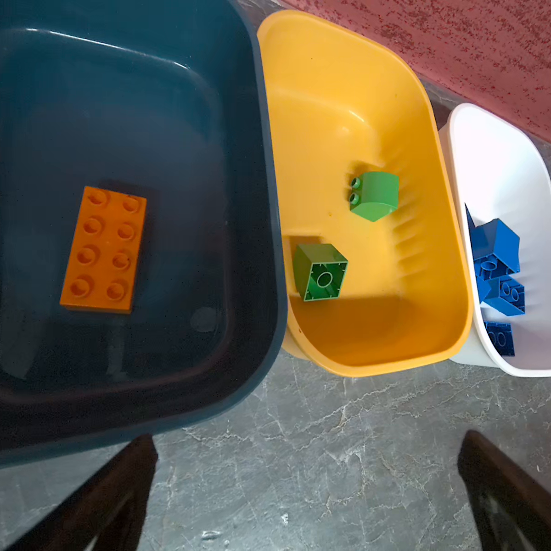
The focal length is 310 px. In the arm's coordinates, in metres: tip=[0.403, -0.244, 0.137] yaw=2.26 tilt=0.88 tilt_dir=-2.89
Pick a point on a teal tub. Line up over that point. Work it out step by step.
Teal tub: pixel (13, 419)
Going straight down, the gripper lands at: (216, 413)
Gap right in the image: about -0.096 m
Gap up in the image: about 0.004 m
Image right, in the arm's axes = (cos(yaw), sin(yaw)) = (cos(2.26), sin(2.26)) = (-0.636, 0.772)
Image up, in the arm's axes = (-sin(yaw), cos(yaw)) = (-0.772, -0.636)
Move = gap right * image right + gap up * image up = -0.096 * (-0.636, 0.772) + 0.004 * (-0.772, -0.636) = (0.058, -0.077) m
Goal = tip + move = (0.403, -0.244) + (0.058, -0.077) = (0.461, -0.321) m
Length of the move = sqrt(0.058^2 + (-0.077)^2) = 0.096 m
Lined up to begin with (within 0.02 m)? 0.096 >= 0.02, so no
